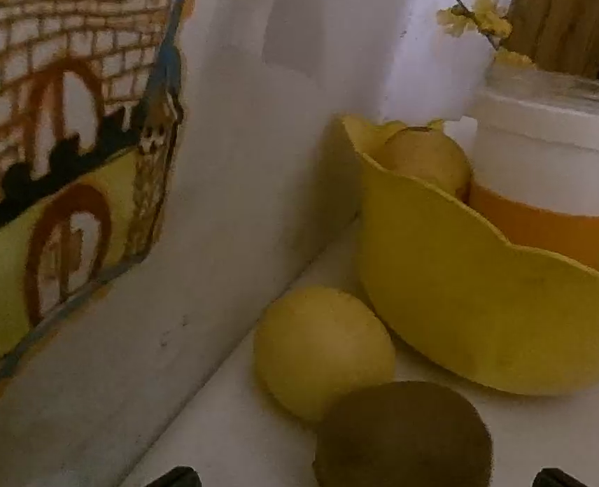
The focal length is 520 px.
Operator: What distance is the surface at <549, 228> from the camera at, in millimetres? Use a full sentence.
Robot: The surface at <549, 228> has a depth from the camera of 216 mm.
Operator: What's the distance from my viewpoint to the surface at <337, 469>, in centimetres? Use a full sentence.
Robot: The z-distance from the camera to the surface at <337, 469> is 15.0 cm.
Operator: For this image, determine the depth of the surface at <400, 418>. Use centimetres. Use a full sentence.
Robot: In camera coordinates, the surface at <400, 418> has a depth of 15.3 cm.
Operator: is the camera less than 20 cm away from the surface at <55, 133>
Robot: yes
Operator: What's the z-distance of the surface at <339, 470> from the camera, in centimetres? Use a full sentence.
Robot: From the lens, the surface at <339, 470> is about 14.9 cm away.
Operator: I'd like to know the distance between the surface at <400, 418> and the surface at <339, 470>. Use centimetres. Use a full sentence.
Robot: A straight line from the surface at <400, 418> to the surface at <339, 470> would be 2.6 cm long.
